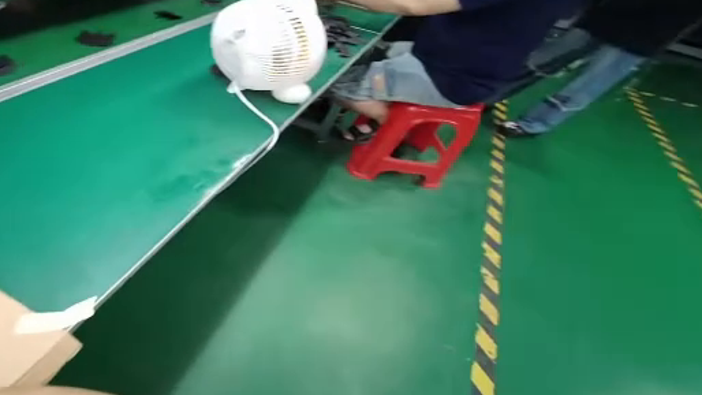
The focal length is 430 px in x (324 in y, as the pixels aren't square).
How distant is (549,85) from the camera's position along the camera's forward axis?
8.267ft

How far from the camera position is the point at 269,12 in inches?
24.95

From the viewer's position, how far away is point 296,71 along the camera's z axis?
0.707m

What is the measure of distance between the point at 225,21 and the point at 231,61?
0.285ft

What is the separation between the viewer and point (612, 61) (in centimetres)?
216.9

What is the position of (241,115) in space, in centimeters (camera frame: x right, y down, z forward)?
(-19.2, -19.2, 73.1)

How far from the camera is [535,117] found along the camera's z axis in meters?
2.810

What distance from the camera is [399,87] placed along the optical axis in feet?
5.020

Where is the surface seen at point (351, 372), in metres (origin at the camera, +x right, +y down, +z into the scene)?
(-0.018, 0.590, 1.232)

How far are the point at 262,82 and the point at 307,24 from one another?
157mm

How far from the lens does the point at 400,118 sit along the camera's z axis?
174.3 cm

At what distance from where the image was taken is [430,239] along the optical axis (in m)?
1.719

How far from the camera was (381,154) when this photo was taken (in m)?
1.813

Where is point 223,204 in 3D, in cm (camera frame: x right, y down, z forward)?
(-40.9, 3.3, 134.2)
